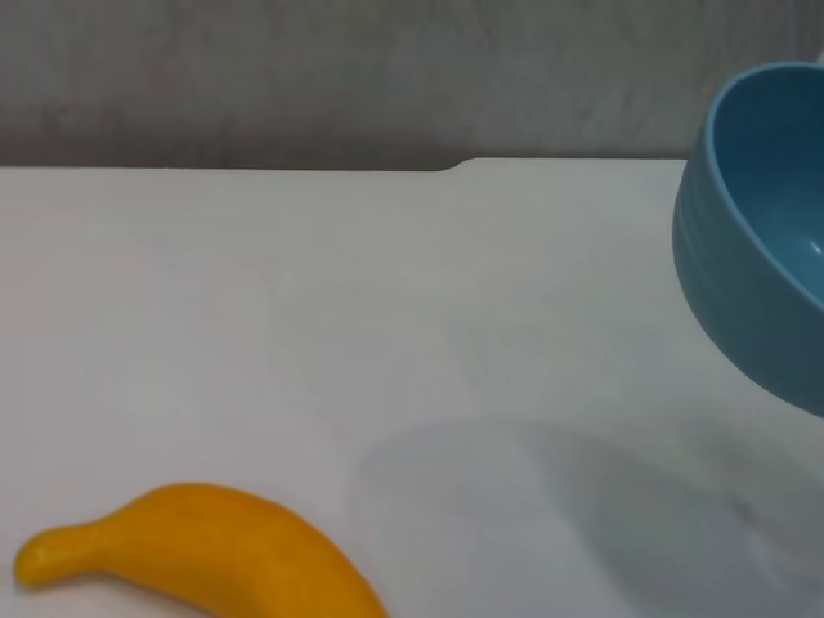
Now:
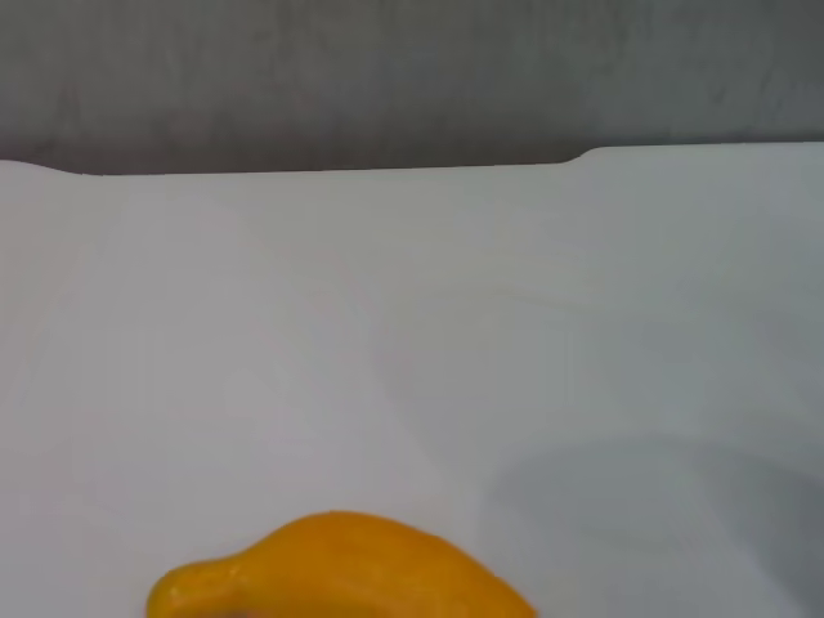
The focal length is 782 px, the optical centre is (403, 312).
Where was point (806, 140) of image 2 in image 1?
[664, 158]
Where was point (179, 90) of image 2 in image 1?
[69, 88]
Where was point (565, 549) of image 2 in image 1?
[396, 516]
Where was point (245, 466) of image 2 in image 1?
[113, 445]
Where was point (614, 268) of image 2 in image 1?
[473, 271]
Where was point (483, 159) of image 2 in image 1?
[367, 163]
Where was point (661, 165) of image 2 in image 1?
[529, 176]
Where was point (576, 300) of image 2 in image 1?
[435, 300]
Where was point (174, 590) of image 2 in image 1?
[39, 550]
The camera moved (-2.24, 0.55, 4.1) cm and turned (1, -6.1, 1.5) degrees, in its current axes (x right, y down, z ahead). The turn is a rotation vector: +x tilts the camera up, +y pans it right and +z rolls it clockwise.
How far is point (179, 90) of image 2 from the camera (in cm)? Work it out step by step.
Match in image 1: (69, 88)
Lens distortion: small
With the camera's turn undone = (69, 88) rotated by (-1, 6.1, -1.5) degrees = (160, 118)
Shift in y = 118 - 90 = 28 px
Pixels from centre = 118 - 312 = -194 px
Depth = (focal length * move down - pixels from centre * move ahead) / shift = (782 * 0.55 - (-194) * 4.1) / 28 = (430.1 - (-795.4)) / 28 = 1225.5 / 28 = 43.8 cm
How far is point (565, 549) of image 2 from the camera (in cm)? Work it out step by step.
Match in image 1: (396, 516)
Lens distortion: small
With the camera's turn undone = (396, 516) rotated by (-1, 6.1, -1.5) degrees = (485, 531)
Shift in x = 485 - 565 = -80 px
Pixels from centre = 485 - 403 = 82 px
Depth = (focal length * move right - pixels from centre * move ahead) / shift = (782 * (-2.24) - 82 * 4.1) / (-80) = (-1751.68 - 336.2) / (-80) = -2087.88 / (-80) = 26.1 cm
